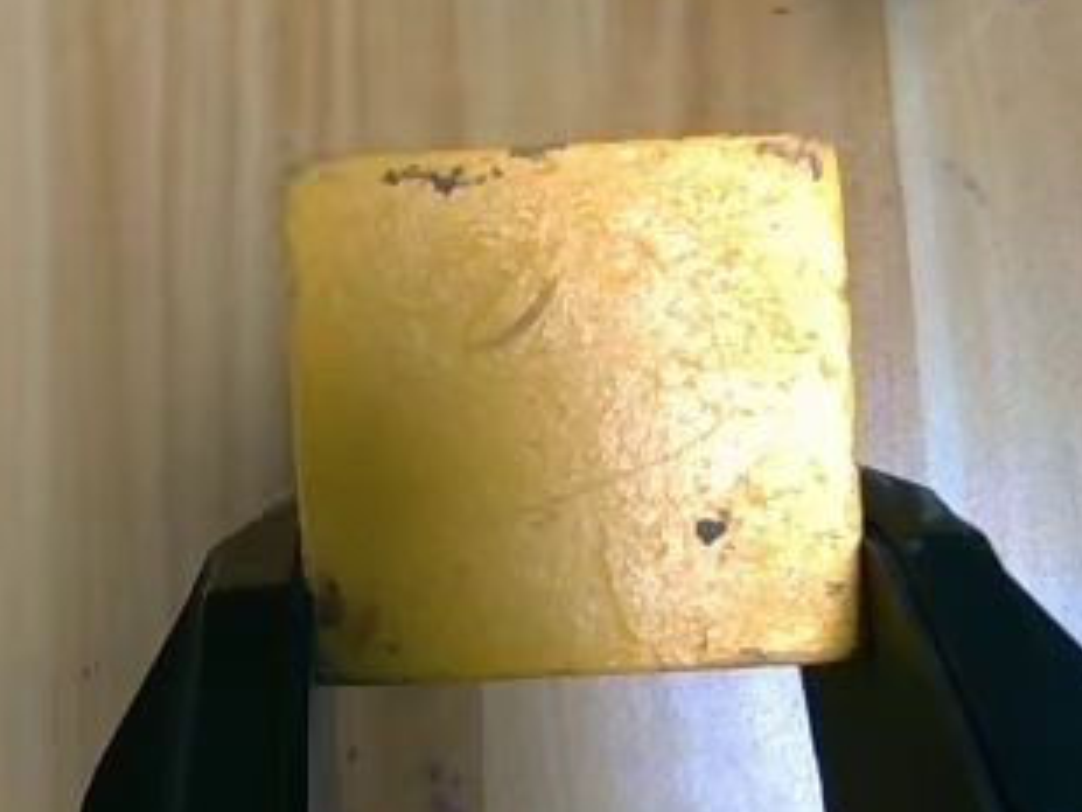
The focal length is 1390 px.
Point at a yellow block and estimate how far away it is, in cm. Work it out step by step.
Position in the image: (572, 351)
Edges: (294, 424), (854, 394)
Span in the image = √((854 - 294)² + (424 - 394)²) = 561 px
True span ≈ 4.4 cm
Distance from the camera = focal length · true span / span in the image = 1390 · 4.4 / 561 = 10.9 cm
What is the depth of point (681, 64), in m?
0.263
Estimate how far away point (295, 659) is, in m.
0.100
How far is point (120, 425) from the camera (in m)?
0.268
